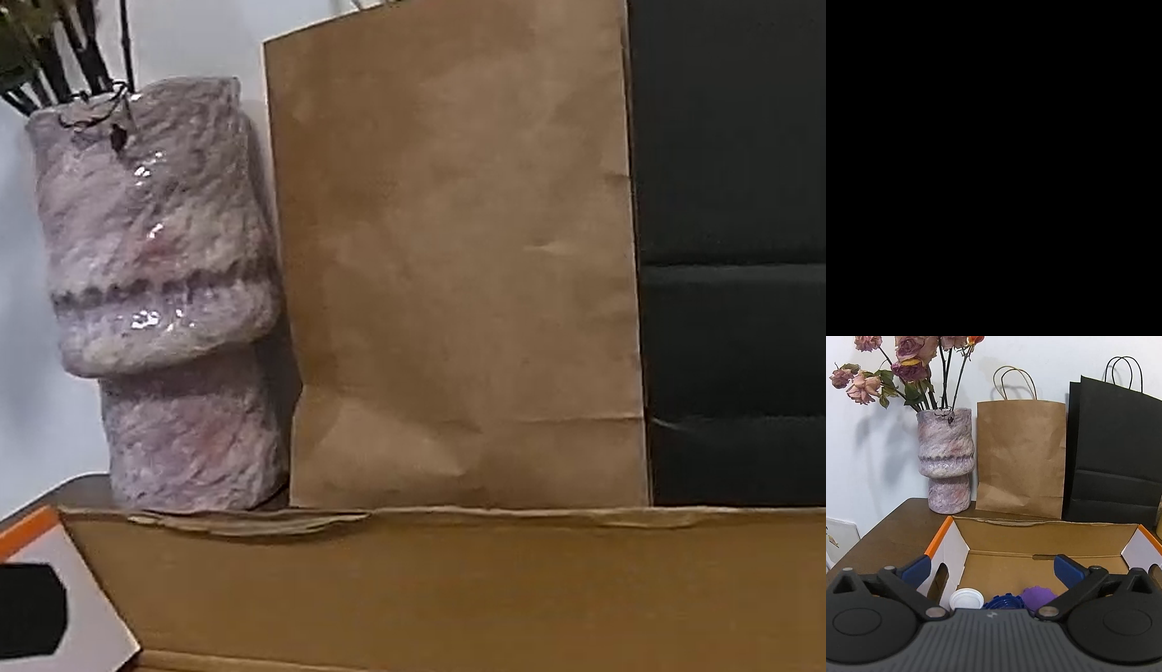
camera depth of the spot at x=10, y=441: 72.8 cm
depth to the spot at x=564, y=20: 42.6 cm
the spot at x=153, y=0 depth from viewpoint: 57.7 cm
